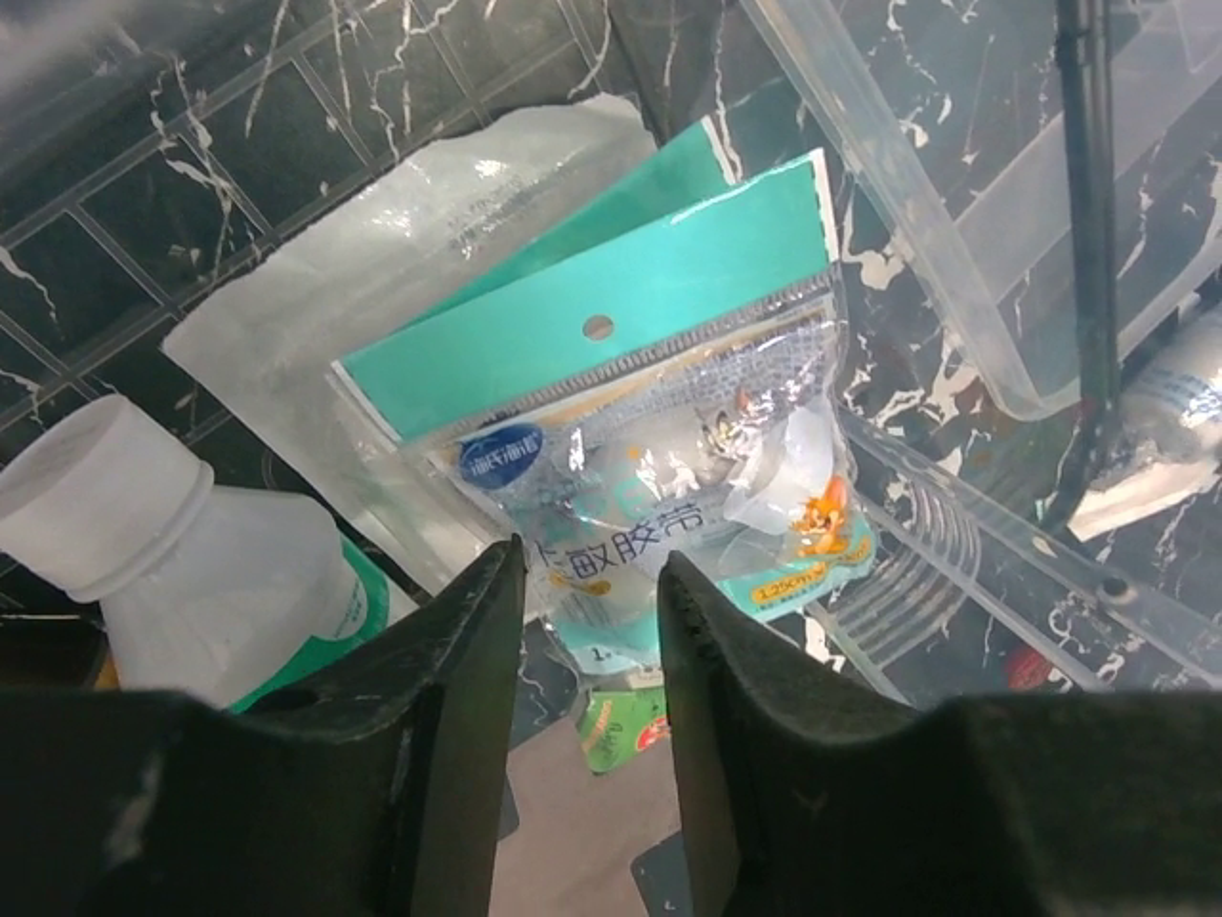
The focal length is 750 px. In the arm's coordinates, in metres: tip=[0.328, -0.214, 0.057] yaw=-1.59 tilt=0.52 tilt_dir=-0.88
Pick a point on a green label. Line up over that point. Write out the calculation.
Green label: at (375, 591)
Spot straight below the gripper: (588, 558)
Error right in the picture ≈ -0.041 m
Error up in the picture ≈ -0.002 m
Picture right, in the arm's axes = (cos(yaw), sin(yaw)) = (cos(-1.59), sin(-1.59)) = (-0.019, -1.000)
Picture up, in the arm's axes = (-sin(yaw), cos(yaw)) = (1.000, -0.019)
Move = error right × picture right + error up × picture up = -0.041 × (-0.019, -1.000) + (-0.002) × (1.000, -0.019) = (-0.001, 0.041) m
Goal = tip + move = (0.328, -0.214) + (-0.001, 0.041) = (0.327, -0.173) m
Distance to move = √((-0.001)² + 0.041²) = 0.041 m
Lined up before moving (within 0.02 m)? 0.041 ≥ 0.02, so no
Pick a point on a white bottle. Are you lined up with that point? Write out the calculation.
White bottle: at (231, 593)
Spot straight below the gripper: (588, 558)
Error right in the picture ≈ -0.063 m
Error up in the picture ≈ 0.012 m, after correcting for the viewing angle (in raw pixels, the point is below the landing spot)
Picture right, in the arm's axes = (cos(yaw), sin(yaw)) = (cos(-1.59), sin(-1.59)) = (-0.019, -1.000)
Picture up, in the arm's axes = (-sin(yaw), cos(yaw)) = (1.000, -0.019)
Move = error right × picture right + error up × picture up = -0.063 × (-0.019, -1.000) + 0.012 × (1.000, -0.019) = (0.013, 0.063) m
Goal = tip + move = (0.328, -0.214) + (0.013, 0.063) = (0.341, -0.151) m
Distance to move = √(0.013² + 0.063²) = 0.064 m
Lined up (within 0.02 m)? 0.064 ≥ 0.02, so no
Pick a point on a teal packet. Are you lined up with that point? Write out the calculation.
Teal packet: at (621, 402)
Spot straight below the gripper: (588, 558)
Error right in the picture ≈ 0.003 m
Error up in the picture ≈ 0.037 m
Picture right, in the arm's axes = (cos(yaw), sin(yaw)) = (cos(-1.59), sin(-1.59)) = (-0.019, -1.000)
Picture up, in the arm's axes = (-sin(yaw), cos(yaw)) = (1.000, -0.019)
Move = error right × picture right + error up × picture up = 0.003 × (-0.019, -1.000) + 0.037 × (1.000, -0.019) = (0.037, -0.004) m
Goal = tip + move = (0.328, -0.214) + (0.037, -0.004) = (0.365, -0.218) m
Distance to move = √(0.037² + (-0.004)²) = 0.037 m
Lined up (within 0.02 m)? 0.037 ≥ 0.02, so no
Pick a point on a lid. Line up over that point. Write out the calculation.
Lid: at (107, 488)
Spot straight below the gripper: (588, 558)
Error right in the picture ≈ -0.075 m
Error up in the picture ≈ 0.035 m
Picture right, in the arm's axes = (cos(yaw), sin(yaw)) = (cos(-1.59), sin(-1.59)) = (-0.019, -1.000)
Picture up, in the arm's axes = (-sin(yaw), cos(yaw)) = (1.000, -0.019)
Move = error right × picture right + error up × picture up = -0.075 × (-0.019, -1.000) + 0.035 × (1.000, -0.019) = (0.036, 0.074) m
Goal = tip + move = (0.328, -0.214) + (0.036, 0.074) = (0.364, -0.140) m
Distance to move = √(0.036² + 0.074²) = 0.082 m
Lined up before moving (within 0.02 m)? 0.082 ≥ 0.02, so no
